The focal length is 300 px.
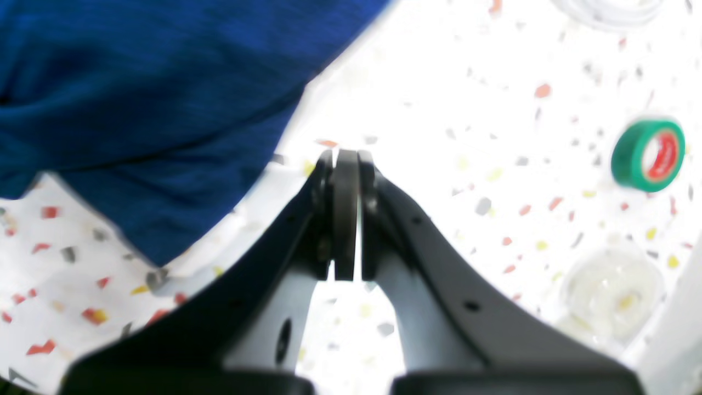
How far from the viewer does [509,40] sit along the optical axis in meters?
0.18

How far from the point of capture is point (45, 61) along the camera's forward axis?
0.14 metres

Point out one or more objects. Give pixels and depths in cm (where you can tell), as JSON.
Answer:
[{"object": "green tape roll", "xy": [648, 154], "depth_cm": 21.0}, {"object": "clear round dish", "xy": [614, 293]}]

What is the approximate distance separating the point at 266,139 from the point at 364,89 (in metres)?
0.06

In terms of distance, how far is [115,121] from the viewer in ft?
0.50

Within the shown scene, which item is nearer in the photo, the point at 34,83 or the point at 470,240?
the point at 34,83

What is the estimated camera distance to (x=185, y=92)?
157mm

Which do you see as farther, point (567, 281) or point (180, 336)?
point (567, 281)

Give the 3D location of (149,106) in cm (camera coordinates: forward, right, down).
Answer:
(15.5, -10.4, -4.7)

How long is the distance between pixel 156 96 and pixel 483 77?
0.605 feet

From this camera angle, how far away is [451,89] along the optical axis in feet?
0.59

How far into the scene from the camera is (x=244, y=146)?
0.17 m

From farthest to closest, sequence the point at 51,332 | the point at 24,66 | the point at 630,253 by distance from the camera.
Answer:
1. the point at 630,253
2. the point at 51,332
3. the point at 24,66

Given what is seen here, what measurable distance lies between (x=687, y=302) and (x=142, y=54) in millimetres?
461

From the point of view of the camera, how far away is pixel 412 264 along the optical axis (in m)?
0.07

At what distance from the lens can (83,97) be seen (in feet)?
0.48

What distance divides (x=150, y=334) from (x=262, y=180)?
13.2 centimetres

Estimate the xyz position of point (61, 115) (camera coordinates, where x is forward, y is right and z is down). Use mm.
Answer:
(147, -144, -41)
